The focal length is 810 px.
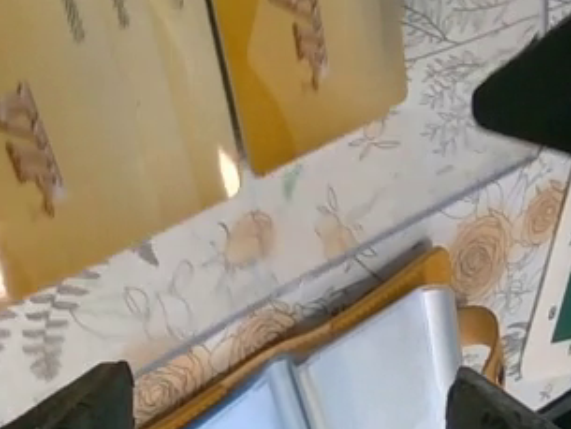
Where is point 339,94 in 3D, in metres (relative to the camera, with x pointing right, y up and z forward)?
(0.016, 0.036, 0.246)

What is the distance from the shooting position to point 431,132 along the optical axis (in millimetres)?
292

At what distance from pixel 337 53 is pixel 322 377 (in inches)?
4.43

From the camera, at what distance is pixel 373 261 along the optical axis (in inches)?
11.65

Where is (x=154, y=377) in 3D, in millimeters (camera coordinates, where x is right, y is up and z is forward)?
(-42, -52, 254)

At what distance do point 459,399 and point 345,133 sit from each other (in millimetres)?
134

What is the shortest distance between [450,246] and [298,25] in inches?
5.02

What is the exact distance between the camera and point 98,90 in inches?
7.77

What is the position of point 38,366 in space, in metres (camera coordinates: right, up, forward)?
(-0.071, -0.044, 0.229)

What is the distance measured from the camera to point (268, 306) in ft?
0.895

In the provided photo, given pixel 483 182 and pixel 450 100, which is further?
pixel 483 182

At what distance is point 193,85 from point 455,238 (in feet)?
0.482

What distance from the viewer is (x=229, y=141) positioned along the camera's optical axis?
0.742ft

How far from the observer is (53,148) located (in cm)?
19.5

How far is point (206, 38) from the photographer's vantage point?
0.693ft

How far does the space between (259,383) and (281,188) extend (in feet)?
0.220

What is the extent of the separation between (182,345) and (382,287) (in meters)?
0.078

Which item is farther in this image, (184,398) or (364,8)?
(184,398)

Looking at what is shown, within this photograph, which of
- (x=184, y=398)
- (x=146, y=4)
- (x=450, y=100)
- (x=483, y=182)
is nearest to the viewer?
(x=146, y=4)

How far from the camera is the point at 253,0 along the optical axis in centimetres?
21.7

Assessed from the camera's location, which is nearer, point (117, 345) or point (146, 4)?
point (146, 4)

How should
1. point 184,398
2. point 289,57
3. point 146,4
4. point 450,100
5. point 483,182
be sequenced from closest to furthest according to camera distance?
point 146,4 → point 289,57 → point 184,398 → point 450,100 → point 483,182

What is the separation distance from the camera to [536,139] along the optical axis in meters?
0.215
